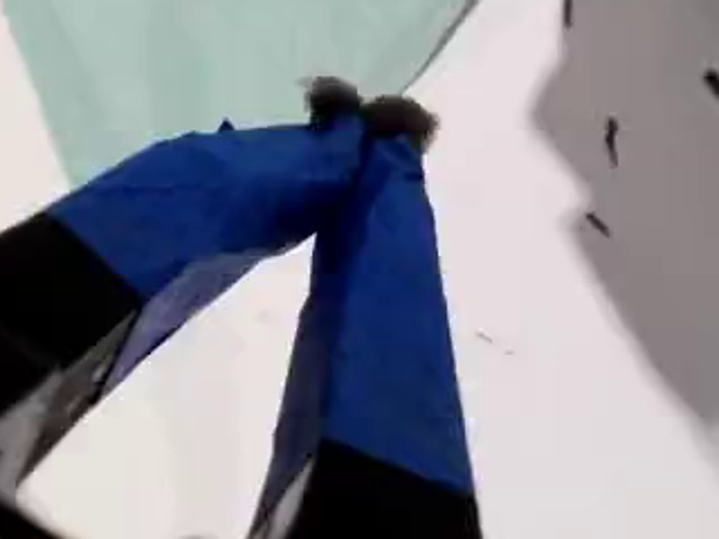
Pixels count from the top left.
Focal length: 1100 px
### how far away is the spot at <668, 138> from the camera in this shot
Give it in inches. Roughly is fine. Tell me briefly.
The spot at <668, 138> sits about 8 inches away.

### From the viewpoint of this shot, is the spot at <196, 111> under 7 inches away? (yes/no)
no

### Estimate the distance from the camera to the spot at <540, 501>. Give it in inches. Roughly is fine. Tell me briefly.
The camera is 9 inches from the spot at <540, 501>.

